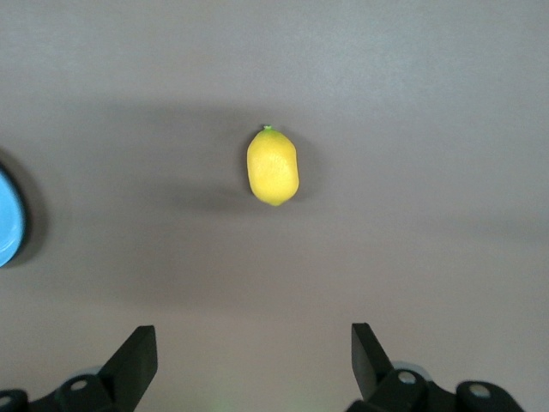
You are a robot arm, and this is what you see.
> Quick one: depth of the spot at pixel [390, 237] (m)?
about 0.438 m
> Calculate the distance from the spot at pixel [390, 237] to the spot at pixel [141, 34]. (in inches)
about 15.4 in
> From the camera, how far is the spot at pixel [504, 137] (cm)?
about 38.7 cm
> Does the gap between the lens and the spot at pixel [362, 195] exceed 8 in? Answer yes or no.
yes
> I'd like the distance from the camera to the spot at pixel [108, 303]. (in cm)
about 50.2 cm
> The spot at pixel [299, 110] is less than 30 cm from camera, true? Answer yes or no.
no
